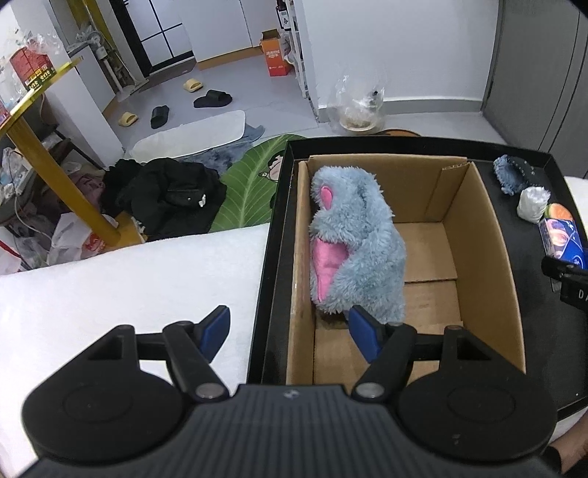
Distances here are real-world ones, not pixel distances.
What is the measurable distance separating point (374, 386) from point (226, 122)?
56.12 inches

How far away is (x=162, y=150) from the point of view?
4.130ft

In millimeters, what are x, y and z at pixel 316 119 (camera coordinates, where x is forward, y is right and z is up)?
(1175, 128, 586)

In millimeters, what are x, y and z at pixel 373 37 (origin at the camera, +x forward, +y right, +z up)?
(814, 335, 829)

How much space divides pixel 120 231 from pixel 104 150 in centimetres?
57.6

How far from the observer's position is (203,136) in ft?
4.07

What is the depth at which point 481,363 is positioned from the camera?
60mm

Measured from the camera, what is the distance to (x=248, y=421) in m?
0.05

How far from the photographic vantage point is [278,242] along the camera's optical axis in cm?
28.0

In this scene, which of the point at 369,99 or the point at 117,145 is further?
the point at 117,145

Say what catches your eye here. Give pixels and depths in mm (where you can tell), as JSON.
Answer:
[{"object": "yellow table leg", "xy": [55, 166]}, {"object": "open cardboard box", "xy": [493, 235], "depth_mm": 164}, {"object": "black tray", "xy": [276, 235], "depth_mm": 278}]

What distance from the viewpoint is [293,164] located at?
360 millimetres

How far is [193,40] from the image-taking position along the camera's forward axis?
161.5cm

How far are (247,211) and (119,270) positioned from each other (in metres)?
0.63

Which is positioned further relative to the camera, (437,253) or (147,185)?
(147,185)

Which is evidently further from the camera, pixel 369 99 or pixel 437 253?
pixel 369 99

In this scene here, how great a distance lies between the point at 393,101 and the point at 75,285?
1313 millimetres

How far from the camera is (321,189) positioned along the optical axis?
0.683 feet
